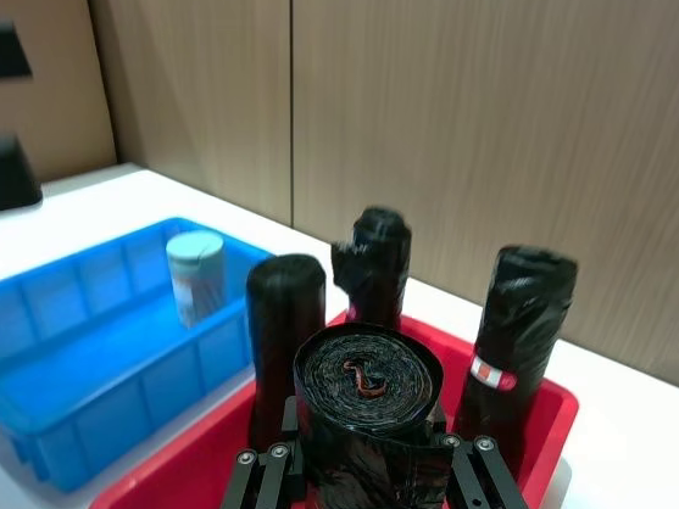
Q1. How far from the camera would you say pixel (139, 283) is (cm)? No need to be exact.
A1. Looks like 49 cm.

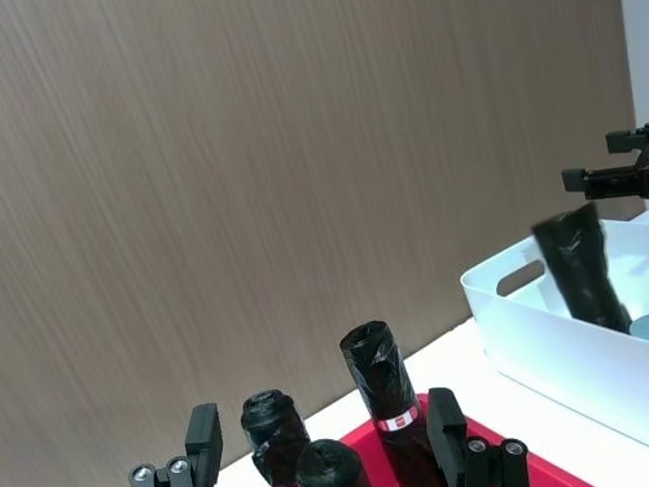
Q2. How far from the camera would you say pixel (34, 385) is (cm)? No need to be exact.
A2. Looks like 47 cm.

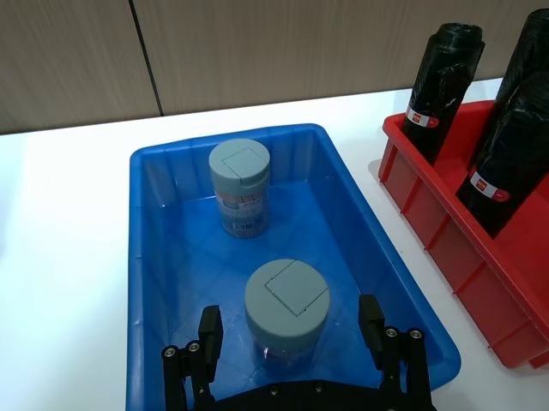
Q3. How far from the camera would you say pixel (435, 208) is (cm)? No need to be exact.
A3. Looks like 29 cm.

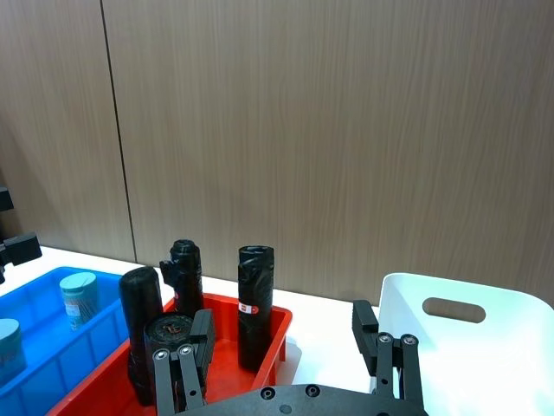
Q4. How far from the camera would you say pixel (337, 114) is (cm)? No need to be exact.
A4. Looks like 53 cm.

